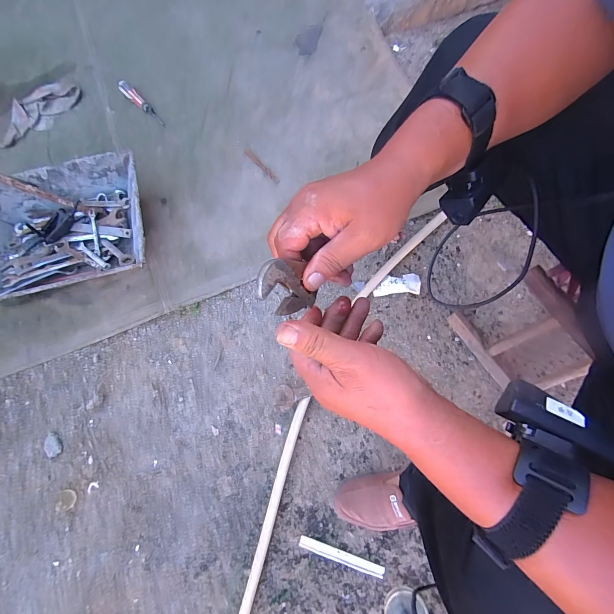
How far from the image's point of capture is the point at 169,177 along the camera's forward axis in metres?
0.81

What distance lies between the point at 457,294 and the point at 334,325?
55.3cm

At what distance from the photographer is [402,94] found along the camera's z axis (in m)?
0.83

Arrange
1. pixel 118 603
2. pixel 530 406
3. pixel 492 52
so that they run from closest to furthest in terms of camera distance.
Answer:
pixel 530 406
pixel 492 52
pixel 118 603

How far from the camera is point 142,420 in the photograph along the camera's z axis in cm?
69.5

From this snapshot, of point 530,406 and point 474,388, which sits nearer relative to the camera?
point 530,406

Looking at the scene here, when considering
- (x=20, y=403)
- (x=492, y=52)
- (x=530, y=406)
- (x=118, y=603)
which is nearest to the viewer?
(x=530, y=406)

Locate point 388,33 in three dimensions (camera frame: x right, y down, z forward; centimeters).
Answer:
(24.3, -81.7, 91.3)

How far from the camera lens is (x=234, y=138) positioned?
2.677 feet

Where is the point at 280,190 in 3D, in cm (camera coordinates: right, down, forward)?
(-6.9, -30.4, 79.6)

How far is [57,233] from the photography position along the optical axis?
2.408 ft

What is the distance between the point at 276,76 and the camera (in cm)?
86.5

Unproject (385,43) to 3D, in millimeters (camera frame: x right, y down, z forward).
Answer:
(234, -781, 907)

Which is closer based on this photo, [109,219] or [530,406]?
[530,406]

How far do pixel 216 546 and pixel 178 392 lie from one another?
32.8 centimetres

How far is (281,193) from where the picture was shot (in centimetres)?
79.5

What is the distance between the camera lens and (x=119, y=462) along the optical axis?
0.67 meters

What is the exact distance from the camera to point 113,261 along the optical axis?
73.4 centimetres

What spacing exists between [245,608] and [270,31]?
143.3 centimetres

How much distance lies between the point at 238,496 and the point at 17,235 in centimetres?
82.7

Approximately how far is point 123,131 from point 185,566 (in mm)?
1059

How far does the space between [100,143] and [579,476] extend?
1.09m

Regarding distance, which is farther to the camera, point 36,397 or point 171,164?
point 171,164
